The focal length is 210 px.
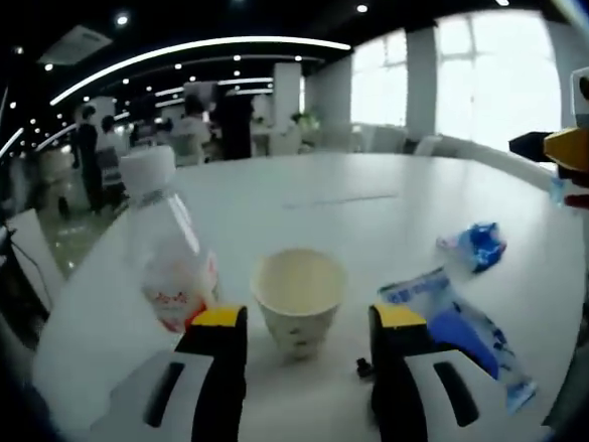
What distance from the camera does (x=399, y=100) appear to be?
279.8 cm

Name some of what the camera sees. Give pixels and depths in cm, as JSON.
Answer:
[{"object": "bottle", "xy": [173, 248], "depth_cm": 10.2}, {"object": "paper cup", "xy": [299, 299], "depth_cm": 15.8}, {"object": "desk", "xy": [379, 217], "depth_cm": 41.1}]

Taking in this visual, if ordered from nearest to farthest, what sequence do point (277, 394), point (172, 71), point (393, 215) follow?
point (277, 394), point (393, 215), point (172, 71)

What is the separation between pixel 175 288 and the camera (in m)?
0.10

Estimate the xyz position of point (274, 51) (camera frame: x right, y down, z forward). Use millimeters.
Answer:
(-562, -4104, 4000)

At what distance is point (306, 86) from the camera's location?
5669 millimetres

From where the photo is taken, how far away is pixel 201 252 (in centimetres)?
12.3

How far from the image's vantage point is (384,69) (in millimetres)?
2876

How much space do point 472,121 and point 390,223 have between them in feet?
8.47

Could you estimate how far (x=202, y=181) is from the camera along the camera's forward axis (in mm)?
668

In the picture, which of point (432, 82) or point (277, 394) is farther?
point (432, 82)

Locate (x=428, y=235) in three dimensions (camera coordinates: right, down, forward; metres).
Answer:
(0.248, 0.027, 0.341)

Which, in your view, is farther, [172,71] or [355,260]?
[172,71]

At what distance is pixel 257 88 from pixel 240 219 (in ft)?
20.45

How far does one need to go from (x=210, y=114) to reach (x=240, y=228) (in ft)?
10.31

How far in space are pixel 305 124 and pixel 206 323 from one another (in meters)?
3.39

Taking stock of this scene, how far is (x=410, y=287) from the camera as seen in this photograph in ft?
0.68

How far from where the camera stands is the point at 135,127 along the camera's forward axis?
246.8cm
